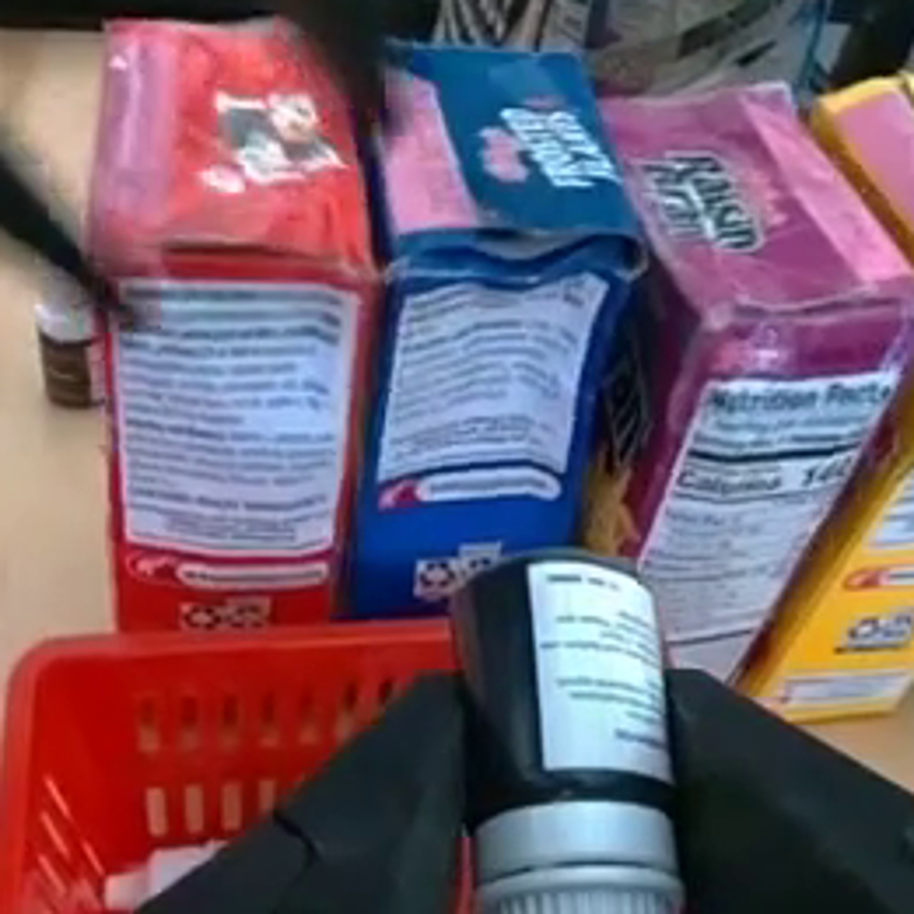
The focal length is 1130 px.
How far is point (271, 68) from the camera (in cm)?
19.6
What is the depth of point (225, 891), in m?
0.063
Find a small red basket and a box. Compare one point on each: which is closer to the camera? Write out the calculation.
Small red basket: at (173, 726), depth ≈ 20.0 cm
Box: at (225, 204), depth ≈ 16.8 cm
Compare the depths: 16.8 < 20.0
Closer to the camera: box
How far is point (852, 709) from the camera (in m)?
0.267
